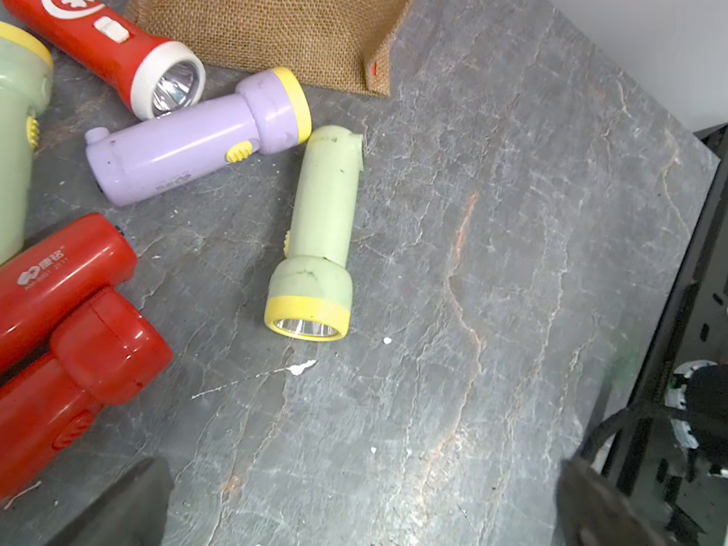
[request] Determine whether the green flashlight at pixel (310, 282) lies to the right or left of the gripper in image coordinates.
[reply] left
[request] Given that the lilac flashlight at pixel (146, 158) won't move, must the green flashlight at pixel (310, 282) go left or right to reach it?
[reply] left
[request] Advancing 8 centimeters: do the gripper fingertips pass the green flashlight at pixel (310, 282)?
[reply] no
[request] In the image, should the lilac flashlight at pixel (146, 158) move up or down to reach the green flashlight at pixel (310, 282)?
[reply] down
